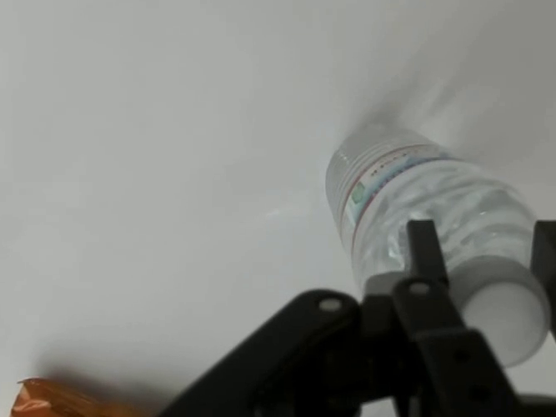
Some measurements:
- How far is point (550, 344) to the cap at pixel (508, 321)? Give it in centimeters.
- 25.8 cm
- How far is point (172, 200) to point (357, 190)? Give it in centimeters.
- 14.2 cm
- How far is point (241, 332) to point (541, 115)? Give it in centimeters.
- 21.0 cm
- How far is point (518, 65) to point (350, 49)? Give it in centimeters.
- 9.4 cm
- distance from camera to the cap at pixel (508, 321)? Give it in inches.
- 5.4 in
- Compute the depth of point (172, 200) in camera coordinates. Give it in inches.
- 13.2 in
